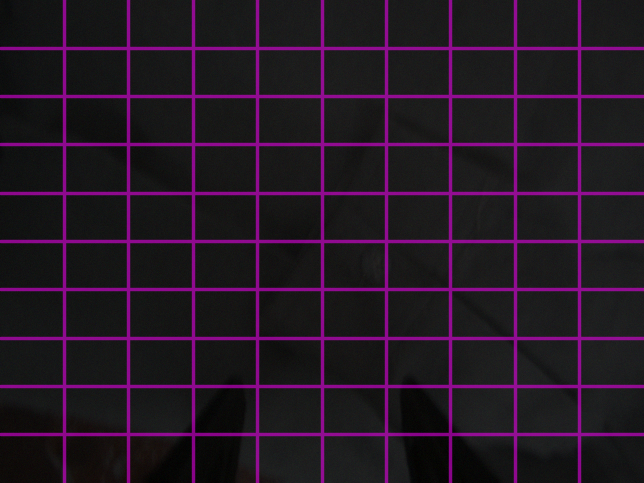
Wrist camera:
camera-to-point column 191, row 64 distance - 9.9 cm
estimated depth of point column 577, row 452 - 12.8 cm
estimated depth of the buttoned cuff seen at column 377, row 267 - 11.1 cm
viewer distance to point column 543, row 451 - 12.3 cm
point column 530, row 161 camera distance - 12.1 cm
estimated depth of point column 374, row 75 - 11.1 cm
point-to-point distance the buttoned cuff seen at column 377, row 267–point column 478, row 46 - 9.8 cm
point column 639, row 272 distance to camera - 12.8 cm
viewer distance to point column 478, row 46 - 11.4 cm
